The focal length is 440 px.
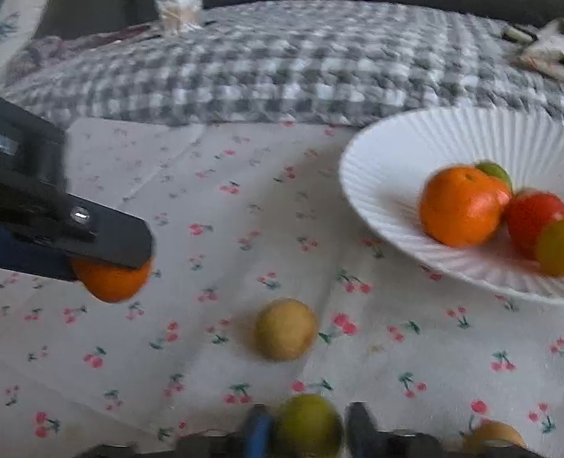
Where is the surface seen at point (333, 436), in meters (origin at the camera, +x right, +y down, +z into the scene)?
(0.015, 0.060, 0.118)

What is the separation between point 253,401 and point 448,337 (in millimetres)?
95

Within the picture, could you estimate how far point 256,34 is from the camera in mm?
469

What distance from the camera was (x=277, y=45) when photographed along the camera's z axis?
43.7 centimetres

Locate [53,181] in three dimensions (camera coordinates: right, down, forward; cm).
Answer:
(-5.5, -1.3, 9.6)

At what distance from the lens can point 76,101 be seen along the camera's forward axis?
0.505 metres

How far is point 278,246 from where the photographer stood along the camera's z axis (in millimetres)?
259

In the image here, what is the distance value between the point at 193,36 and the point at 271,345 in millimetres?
464

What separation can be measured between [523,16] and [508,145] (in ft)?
1.824

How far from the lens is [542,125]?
295 mm

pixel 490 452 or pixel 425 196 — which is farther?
pixel 425 196

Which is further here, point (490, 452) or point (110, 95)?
point (110, 95)

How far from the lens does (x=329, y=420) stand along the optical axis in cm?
12.1

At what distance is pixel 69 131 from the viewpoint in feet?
1.566

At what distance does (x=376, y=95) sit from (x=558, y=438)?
1.019 feet

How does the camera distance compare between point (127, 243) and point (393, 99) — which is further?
point (393, 99)

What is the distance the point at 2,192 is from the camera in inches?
3.20

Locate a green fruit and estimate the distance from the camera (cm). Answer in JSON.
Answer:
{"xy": [309, 442], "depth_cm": 11.5}
